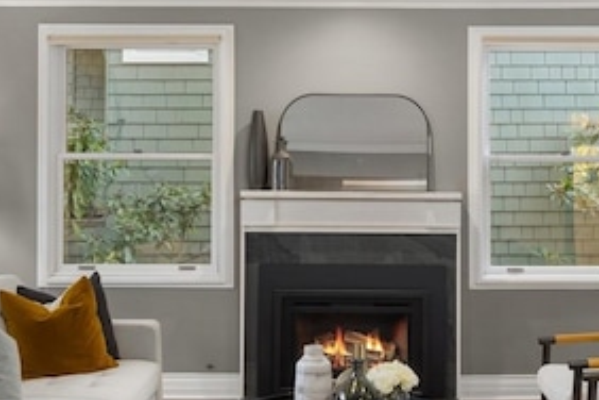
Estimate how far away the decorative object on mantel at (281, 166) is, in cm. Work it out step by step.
Endpoints: (282, 137), (280, 190)
True size ≈ 32.2 cm
Size in pixels = √((282 - 280)² + (190 - 137)²) = 53 px
Focal length ≈ 950 px
Distance = focal length · true size / size in pixels = 950 · 32.2 / 53 = 577.2 cm
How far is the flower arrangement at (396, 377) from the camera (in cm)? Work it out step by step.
Endpoints: (368, 381), (417, 375)
True size ≈ 18.5 cm
Size in pixels = √((417 - 368)² + (381 - 375)²) = 49 px
Distance = focal length · true size / size in pixels = 950 · 18.5 / 49 = 358.7 cm
